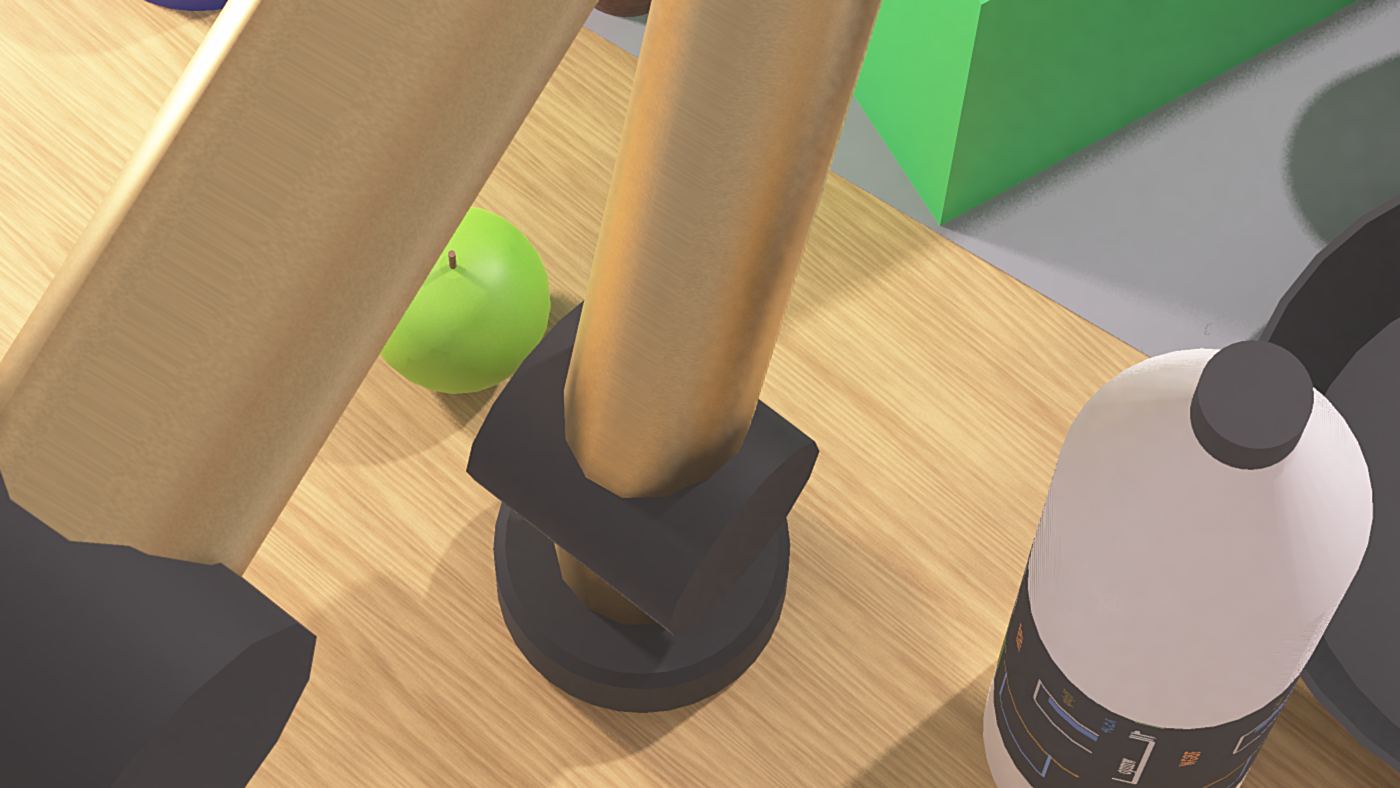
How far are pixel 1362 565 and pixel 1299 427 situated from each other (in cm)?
32.2

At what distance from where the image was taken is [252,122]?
2.250 ft

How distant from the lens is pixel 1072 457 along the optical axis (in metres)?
1.09

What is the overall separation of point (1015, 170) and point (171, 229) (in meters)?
0.71

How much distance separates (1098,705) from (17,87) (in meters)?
0.47

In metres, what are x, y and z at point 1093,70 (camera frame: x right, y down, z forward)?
(0.131, -0.108, 1.322)

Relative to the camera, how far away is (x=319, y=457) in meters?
1.34

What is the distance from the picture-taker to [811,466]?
122.9 cm

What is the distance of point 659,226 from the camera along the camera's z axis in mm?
1064

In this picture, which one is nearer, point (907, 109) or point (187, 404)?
point (187, 404)

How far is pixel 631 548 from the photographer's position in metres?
1.19

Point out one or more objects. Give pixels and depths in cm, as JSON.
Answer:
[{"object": "bottle", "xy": [1178, 575], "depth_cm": 106.3}]

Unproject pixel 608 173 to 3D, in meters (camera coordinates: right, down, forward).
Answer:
(-0.032, -0.077, 1.380)

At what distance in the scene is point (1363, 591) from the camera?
1.32 meters

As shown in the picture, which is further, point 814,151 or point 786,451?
point 786,451

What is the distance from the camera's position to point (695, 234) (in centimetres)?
105.8

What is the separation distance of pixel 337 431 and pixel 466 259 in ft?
0.27
